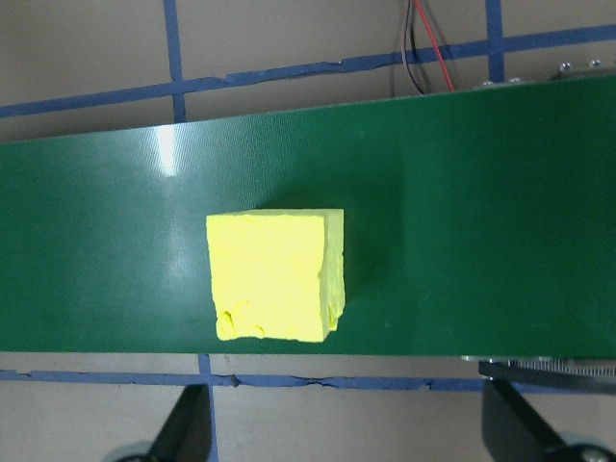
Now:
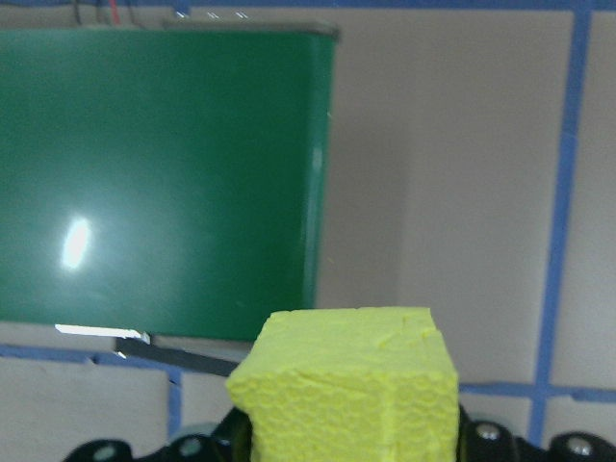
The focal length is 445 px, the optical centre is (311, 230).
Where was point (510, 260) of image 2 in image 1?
out of view
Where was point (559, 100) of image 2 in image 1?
out of view
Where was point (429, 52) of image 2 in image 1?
out of view
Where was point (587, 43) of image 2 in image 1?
out of view
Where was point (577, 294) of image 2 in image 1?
out of view
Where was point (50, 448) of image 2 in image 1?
out of view
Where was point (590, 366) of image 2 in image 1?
out of view
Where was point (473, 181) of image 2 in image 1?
out of view
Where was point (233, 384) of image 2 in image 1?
moved
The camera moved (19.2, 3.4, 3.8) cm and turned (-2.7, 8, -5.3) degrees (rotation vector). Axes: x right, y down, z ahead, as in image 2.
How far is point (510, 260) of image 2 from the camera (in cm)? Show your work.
Match in image 1: out of view, so can't triangulate
Depth ≈ 27.8 cm
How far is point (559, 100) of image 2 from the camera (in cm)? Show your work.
Match in image 1: out of view, so can't triangulate
Depth ≈ 27.1 cm
